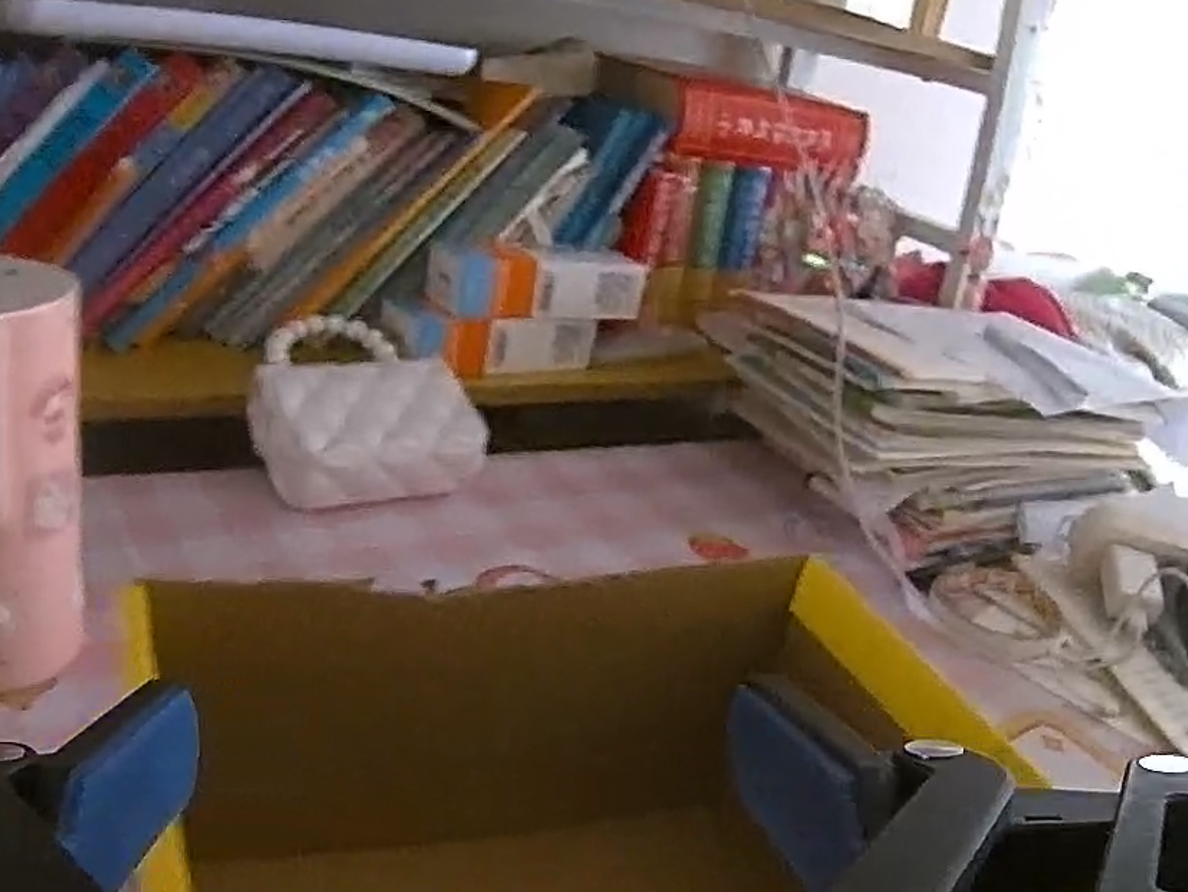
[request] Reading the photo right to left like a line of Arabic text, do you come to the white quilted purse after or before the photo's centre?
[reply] After.
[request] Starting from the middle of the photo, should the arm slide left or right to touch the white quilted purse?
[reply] Left.
